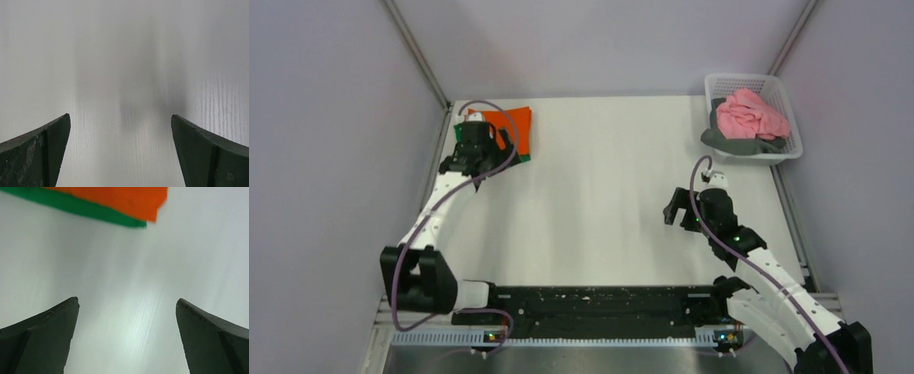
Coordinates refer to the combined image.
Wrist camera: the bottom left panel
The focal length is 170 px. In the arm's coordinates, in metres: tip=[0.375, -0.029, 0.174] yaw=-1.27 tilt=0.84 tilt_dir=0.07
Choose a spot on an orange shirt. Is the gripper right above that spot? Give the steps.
Orange shirt: pixel (113, 198)
Where the gripper would land: (104, 286)
Error right in the picture ≈ 0.014 m
Error up in the picture ≈ 0.145 m
Picture right, in the arm's axes = (cos(yaw), sin(yaw)) = (cos(-1.27), sin(-1.27)) = (0.296, -0.955)
Picture up, in the arm's axes = (-sin(yaw), cos(yaw)) = (0.955, 0.296)
Move = error right · picture right + error up · picture up = 0.014 · (0.296, -0.955) + 0.145 · (0.955, 0.296) = (0.143, 0.030) m
New position = tip + move = (0.375, -0.029) + (0.143, 0.030) = (0.518, 0.001) m
Distance to move = √(0.143² + 0.030²) = 0.146 m
Lined up (within 0.02 m)? 0.146 ≥ 0.02, so no
